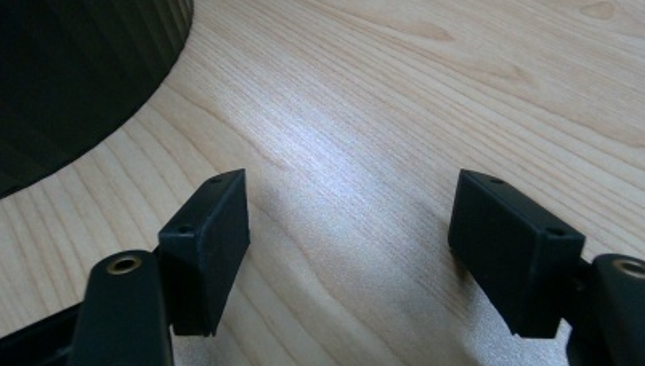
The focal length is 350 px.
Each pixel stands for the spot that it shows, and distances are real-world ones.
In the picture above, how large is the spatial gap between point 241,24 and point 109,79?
68 millimetres

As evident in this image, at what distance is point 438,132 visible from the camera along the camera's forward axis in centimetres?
12.8

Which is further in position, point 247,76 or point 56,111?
point 247,76

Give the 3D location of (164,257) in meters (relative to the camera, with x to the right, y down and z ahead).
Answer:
(-0.030, 0.014, 0.065)

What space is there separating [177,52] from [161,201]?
0.238 ft

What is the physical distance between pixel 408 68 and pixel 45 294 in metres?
0.150

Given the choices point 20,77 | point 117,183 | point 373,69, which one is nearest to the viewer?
point 20,77

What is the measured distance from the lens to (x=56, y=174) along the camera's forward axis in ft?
0.411

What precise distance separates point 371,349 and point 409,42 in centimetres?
12.3

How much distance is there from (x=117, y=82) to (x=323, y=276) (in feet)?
0.331

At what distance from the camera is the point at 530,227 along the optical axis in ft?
0.217

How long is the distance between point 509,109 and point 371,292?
0.087 meters

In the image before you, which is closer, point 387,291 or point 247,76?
point 387,291

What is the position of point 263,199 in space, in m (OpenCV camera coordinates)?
(-0.020, 0.006, 0.117)

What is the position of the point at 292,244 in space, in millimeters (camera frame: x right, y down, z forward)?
(-9, 19, 109)

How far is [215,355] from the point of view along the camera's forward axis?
94 millimetres

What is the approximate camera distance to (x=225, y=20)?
0.543 ft

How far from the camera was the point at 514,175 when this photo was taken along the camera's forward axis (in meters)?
0.118

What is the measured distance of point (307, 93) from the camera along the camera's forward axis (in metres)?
0.139

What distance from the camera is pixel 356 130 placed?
129mm

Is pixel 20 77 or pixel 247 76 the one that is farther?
pixel 247 76

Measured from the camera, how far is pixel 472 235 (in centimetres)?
8.4

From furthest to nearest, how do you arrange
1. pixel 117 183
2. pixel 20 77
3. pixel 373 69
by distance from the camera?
1. pixel 373 69
2. pixel 117 183
3. pixel 20 77
